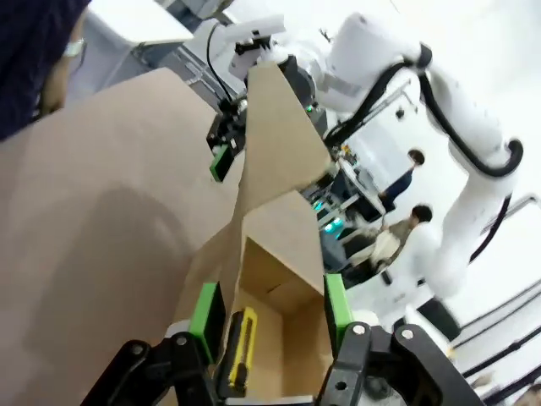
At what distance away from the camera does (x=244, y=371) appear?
326 mm

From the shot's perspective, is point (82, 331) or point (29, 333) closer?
point (29, 333)

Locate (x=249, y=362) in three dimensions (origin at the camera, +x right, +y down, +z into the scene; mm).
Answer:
(-27, 192, 347)

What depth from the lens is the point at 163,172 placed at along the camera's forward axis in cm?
45.8

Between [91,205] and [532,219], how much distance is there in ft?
10.317

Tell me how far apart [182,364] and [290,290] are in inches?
13.89

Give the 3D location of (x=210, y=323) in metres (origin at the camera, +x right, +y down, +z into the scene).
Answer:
(-0.025, 0.049, 0.121)

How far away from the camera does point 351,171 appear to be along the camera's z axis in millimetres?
2417

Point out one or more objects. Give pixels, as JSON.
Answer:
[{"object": "knife", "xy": [239, 347]}]

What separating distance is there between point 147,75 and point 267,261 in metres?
0.495

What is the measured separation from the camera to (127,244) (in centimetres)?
32.4

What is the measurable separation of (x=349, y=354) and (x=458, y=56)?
4.230 meters

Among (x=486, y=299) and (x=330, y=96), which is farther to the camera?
(x=486, y=299)

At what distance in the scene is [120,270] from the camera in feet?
0.975

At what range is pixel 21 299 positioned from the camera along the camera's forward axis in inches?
7.49

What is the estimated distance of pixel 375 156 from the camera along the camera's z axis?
243.7 cm

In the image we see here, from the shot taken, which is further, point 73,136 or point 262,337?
point 262,337

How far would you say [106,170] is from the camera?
0.361 m
